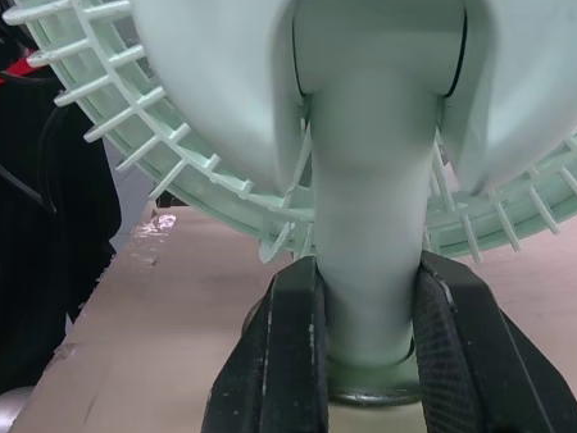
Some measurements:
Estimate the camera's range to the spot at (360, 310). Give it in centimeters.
About 8.7 cm
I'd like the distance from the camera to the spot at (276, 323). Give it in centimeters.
About 7.0 cm
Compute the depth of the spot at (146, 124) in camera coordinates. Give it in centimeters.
About 10.8 cm
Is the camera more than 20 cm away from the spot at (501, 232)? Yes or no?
No
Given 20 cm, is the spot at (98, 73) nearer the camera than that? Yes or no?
Yes
